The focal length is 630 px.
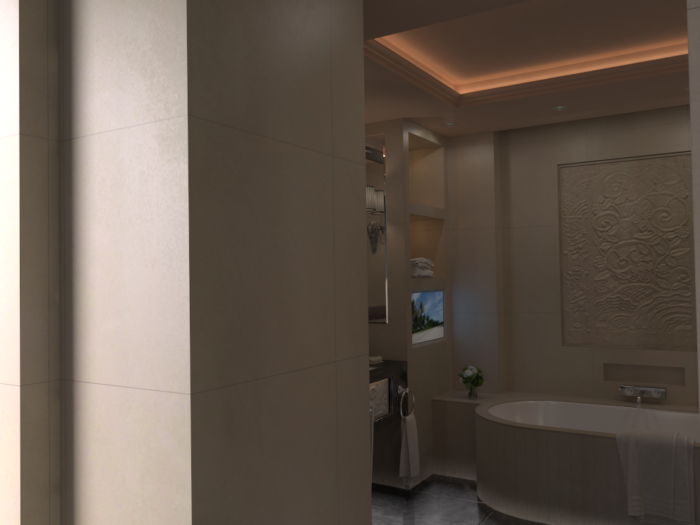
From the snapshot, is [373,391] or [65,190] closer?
[65,190]

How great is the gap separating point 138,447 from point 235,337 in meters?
0.34

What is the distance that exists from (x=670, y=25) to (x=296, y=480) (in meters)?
2.84

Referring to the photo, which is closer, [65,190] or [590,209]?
[65,190]

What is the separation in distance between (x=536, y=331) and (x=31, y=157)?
3.83 meters

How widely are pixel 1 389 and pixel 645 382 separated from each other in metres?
4.00

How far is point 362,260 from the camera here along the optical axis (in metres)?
2.07

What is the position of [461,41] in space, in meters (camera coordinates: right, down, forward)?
(0.59, -1.16, 3.28)

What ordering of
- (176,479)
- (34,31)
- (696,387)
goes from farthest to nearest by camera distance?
(696,387)
(34,31)
(176,479)

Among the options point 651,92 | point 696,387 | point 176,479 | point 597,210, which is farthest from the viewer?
point 597,210

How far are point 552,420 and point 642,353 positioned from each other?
2.50 feet

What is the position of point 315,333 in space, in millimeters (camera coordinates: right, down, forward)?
(-100, 208, 1833)

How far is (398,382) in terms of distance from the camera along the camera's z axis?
13.3 ft

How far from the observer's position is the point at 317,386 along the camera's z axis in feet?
6.02

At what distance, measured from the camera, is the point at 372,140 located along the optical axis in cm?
435

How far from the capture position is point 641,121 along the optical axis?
4282mm

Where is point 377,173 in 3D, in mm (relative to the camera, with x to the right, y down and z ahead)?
(193, -612, 4324)

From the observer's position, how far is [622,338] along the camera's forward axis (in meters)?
4.35

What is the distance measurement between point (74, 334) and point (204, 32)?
837 mm

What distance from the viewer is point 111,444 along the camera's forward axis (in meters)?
1.55

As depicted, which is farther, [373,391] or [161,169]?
[373,391]

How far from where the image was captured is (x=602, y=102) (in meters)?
3.94

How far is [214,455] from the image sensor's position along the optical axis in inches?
57.9
